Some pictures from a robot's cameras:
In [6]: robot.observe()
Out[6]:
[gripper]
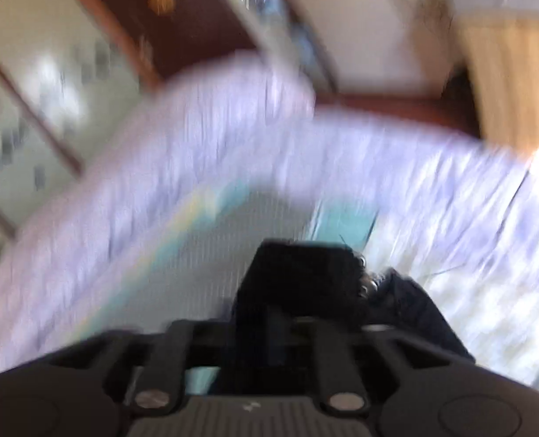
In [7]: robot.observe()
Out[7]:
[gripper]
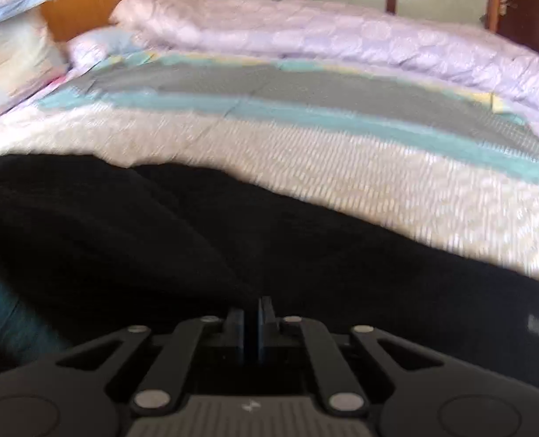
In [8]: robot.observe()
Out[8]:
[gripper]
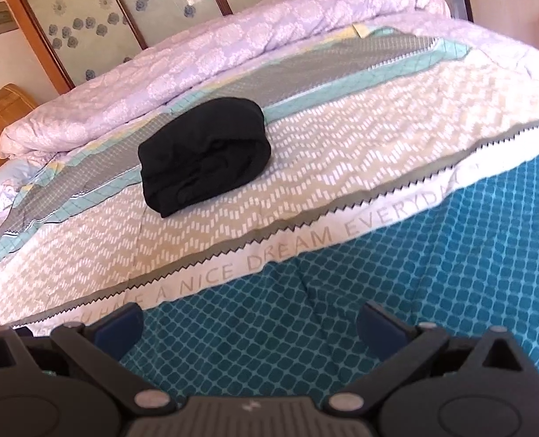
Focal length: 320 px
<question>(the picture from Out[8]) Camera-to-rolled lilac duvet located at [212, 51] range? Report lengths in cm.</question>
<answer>100.2</answer>
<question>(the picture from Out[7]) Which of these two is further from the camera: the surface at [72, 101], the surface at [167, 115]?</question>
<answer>surface at [72, 101]</answer>
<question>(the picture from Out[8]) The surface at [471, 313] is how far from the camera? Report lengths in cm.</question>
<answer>19.6</answer>
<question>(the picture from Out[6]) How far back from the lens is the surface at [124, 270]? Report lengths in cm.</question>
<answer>64.7</answer>
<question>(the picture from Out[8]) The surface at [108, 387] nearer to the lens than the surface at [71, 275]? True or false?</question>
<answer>True.</answer>
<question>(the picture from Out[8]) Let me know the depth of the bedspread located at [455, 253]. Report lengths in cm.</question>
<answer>24.2</answer>
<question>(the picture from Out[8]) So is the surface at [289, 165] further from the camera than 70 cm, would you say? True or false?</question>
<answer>False.</answer>
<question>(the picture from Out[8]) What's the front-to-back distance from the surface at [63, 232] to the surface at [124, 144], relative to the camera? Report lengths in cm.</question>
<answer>21.1</answer>
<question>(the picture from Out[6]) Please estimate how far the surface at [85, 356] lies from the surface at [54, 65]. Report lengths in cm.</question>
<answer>203.2</answer>
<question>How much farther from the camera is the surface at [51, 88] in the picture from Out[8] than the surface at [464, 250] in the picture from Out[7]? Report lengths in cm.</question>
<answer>161.2</answer>
